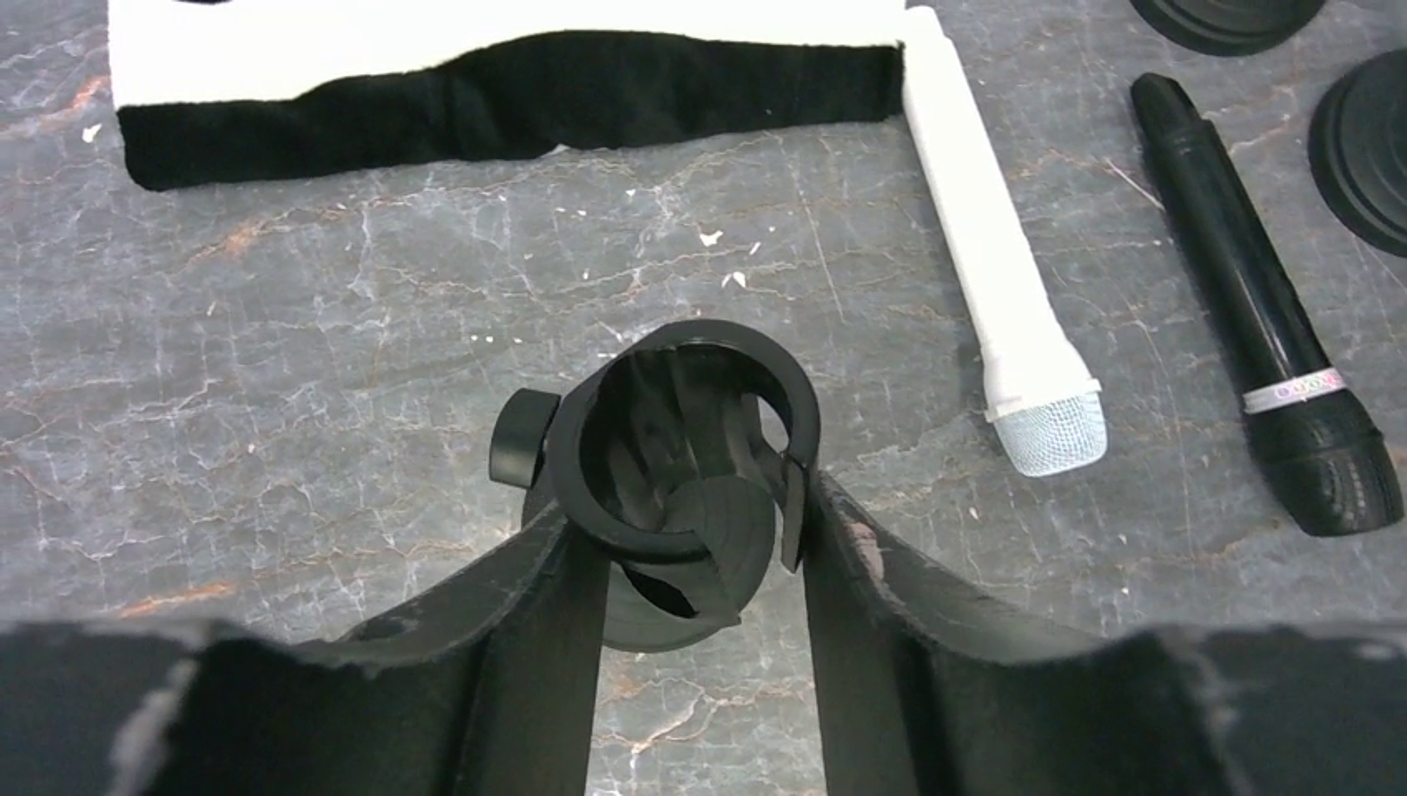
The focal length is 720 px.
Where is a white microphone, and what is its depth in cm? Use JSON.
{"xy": [1042, 388], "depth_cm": 30.5}
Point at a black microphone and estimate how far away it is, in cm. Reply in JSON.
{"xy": [1311, 431], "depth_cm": 31.2}
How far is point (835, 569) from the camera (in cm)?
10.8
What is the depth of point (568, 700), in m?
0.103
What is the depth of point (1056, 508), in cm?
34.0
